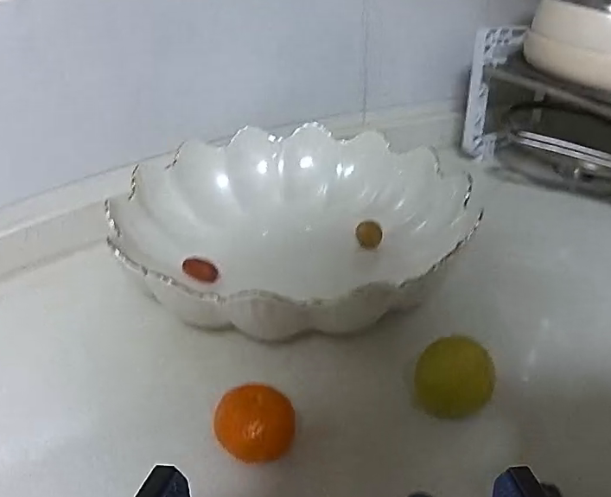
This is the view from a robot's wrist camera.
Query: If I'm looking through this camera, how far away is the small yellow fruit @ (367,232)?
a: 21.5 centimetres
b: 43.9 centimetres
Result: b
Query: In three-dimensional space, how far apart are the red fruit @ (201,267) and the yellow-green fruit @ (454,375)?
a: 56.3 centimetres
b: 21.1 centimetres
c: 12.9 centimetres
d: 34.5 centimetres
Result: b
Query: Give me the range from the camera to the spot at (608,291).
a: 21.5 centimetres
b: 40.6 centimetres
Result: b
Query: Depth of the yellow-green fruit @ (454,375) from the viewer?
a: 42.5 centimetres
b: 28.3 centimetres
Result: b
